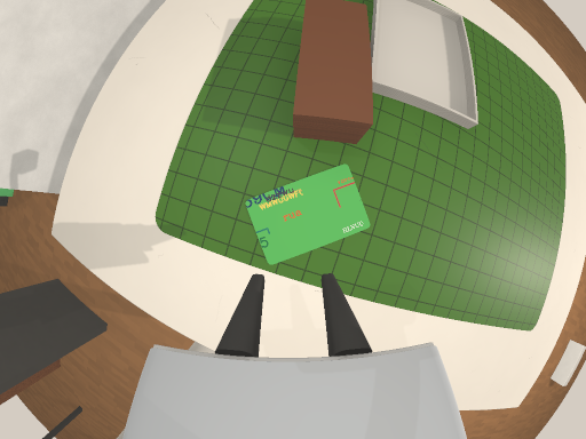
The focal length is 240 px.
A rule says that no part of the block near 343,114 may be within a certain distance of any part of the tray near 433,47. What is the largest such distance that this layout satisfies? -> 0.7 cm
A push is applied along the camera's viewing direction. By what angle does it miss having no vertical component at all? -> 89 deg
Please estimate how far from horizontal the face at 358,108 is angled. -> 0 deg
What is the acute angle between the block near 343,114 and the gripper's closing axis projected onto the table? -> 84 deg
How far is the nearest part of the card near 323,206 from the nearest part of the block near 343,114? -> 1.8 cm
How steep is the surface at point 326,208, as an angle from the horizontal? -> 0 deg
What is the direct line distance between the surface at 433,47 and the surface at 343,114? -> 17.2 cm
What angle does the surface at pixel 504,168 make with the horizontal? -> 0 deg
